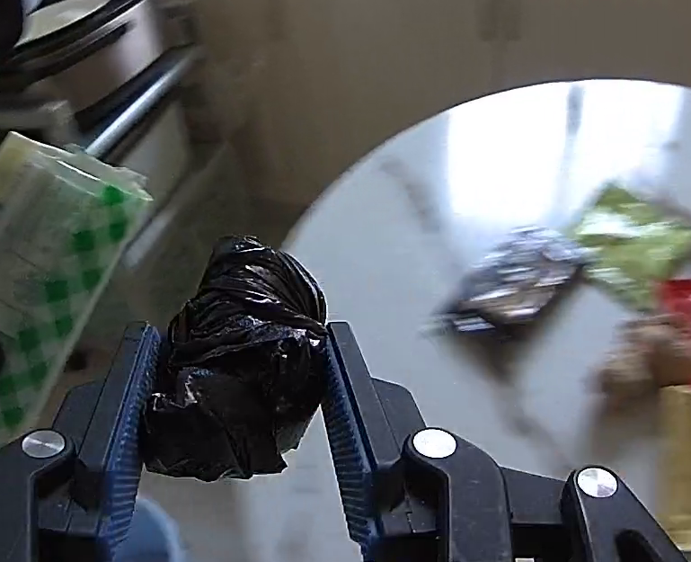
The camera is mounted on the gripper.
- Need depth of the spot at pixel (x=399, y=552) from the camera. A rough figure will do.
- Roughly 7 centimetres.
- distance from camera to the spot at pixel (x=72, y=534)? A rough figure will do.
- I'd estimate 6 centimetres.
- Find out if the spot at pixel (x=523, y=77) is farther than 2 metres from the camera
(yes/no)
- no
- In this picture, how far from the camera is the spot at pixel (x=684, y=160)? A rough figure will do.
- Estimated at 37 centimetres.
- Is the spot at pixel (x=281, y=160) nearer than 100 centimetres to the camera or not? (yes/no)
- no
